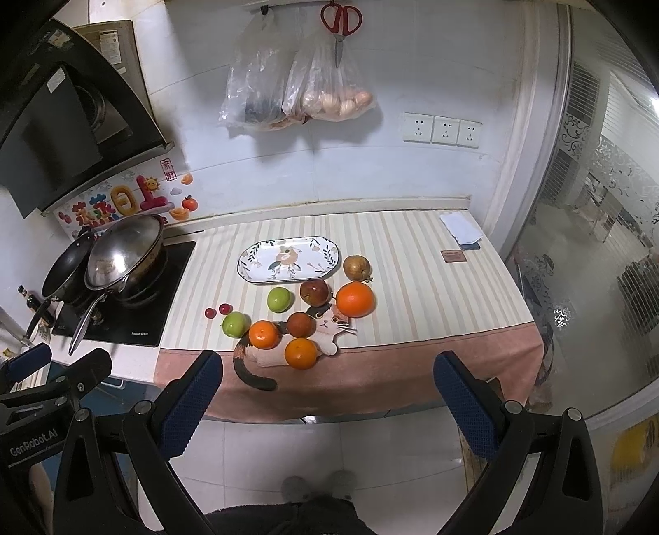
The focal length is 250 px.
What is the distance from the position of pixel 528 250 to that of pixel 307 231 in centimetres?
77.7

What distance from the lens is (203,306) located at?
61.8cm

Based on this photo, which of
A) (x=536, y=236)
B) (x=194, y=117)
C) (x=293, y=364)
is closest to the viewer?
(x=293, y=364)

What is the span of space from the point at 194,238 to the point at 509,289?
102.2cm

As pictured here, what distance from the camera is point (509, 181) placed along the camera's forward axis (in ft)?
1.931

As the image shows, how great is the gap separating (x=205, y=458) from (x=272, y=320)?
1.021 meters

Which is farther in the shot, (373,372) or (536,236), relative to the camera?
(536,236)

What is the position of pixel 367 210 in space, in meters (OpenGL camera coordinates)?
(0.135, 0.233, -0.825)

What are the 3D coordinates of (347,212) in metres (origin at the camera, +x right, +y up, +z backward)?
(0.069, 0.226, -0.827)

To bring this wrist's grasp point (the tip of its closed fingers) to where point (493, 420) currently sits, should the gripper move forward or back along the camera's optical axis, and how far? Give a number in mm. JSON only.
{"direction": "back", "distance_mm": 68}

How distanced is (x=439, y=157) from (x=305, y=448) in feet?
4.271

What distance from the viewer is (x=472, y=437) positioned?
0.228 ft

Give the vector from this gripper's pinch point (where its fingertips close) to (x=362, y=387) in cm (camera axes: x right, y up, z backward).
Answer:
(7.0, -18.0, -34.8)

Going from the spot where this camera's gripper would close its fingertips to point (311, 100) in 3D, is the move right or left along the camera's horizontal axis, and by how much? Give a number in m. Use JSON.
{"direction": "left", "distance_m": 0.036}

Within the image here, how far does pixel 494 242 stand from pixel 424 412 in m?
0.864

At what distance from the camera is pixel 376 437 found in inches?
40.30

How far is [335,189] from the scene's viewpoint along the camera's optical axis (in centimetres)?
77.4

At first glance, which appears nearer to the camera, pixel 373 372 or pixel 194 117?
pixel 373 372

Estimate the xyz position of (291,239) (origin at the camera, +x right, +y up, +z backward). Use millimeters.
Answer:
(-102, 117, -721)

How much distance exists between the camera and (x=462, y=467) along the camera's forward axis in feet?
2.838

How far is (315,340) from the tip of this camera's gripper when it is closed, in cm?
42.4

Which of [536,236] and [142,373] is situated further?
[536,236]

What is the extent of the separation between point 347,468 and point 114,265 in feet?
3.944

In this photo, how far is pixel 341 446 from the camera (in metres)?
1.005

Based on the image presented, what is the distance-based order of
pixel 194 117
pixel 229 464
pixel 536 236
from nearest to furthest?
pixel 194 117 < pixel 536 236 < pixel 229 464

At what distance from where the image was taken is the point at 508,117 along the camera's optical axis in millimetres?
529

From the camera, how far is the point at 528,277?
687 mm
